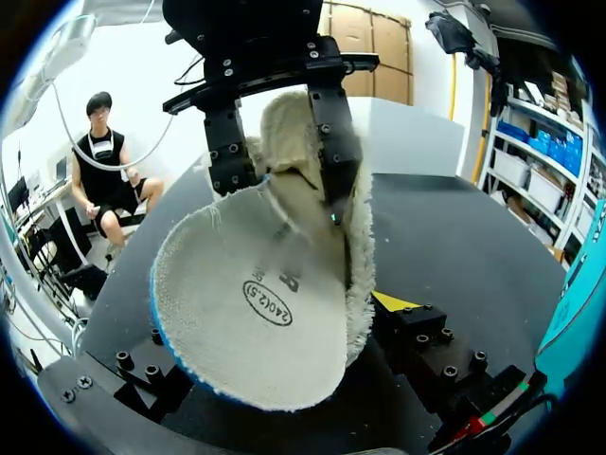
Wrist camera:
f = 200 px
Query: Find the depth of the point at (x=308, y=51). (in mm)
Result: 81 mm
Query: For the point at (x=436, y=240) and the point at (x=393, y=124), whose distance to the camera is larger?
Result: The point at (x=393, y=124)
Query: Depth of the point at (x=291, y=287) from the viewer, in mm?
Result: 69 mm
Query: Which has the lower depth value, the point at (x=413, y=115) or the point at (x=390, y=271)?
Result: The point at (x=390, y=271)
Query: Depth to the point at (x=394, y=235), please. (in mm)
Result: 194 mm
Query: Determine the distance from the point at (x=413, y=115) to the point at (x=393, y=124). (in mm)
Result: 54 mm
